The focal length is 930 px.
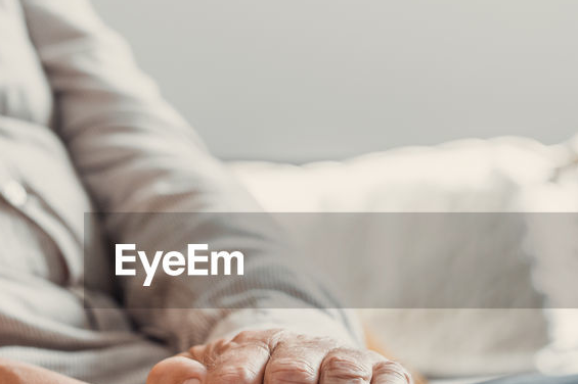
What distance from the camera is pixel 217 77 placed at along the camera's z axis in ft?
5.44

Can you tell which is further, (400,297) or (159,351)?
(400,297)

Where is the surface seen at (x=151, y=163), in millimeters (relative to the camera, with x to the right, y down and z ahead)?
(-139, -28, 947)

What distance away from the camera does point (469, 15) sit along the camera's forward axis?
5.37 feet

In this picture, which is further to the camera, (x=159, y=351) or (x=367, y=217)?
(x=367, y=217)

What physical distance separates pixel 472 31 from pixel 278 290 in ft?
3.11

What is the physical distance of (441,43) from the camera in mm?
1648

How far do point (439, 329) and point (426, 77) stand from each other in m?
0.54

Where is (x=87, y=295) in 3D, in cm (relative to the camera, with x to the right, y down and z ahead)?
(-19, 10, 87)

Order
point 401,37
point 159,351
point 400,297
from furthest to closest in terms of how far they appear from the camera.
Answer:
point 401,37 → point 400,297 → point 159,351

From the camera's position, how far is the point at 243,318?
0.79 m

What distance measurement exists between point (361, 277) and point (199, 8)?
2.01 ft

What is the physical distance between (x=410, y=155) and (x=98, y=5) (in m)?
0.64

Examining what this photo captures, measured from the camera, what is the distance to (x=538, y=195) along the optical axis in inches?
51.6

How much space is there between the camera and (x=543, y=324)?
4.16ft

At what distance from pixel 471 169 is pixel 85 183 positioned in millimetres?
593

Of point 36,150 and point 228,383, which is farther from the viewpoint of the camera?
point 36,150

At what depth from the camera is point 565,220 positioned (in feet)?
4.32

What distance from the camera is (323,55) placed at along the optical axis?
5.43ft

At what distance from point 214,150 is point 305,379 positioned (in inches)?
44.8

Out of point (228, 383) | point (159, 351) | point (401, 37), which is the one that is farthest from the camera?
point (401, 37)

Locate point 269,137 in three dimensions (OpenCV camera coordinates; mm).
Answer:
(-35, -96, 1671)

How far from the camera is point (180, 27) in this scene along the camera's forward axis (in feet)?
5.42
